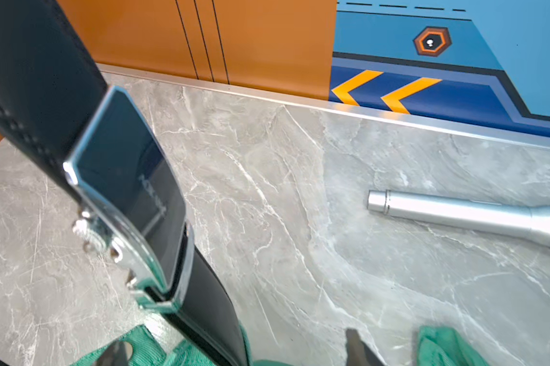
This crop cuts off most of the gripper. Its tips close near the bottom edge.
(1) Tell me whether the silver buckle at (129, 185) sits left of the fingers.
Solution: yes
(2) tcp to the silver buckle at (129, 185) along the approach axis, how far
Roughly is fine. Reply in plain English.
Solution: The axial distance from the jaws to the silver buckle at (129, 185) is 26 millimetres.
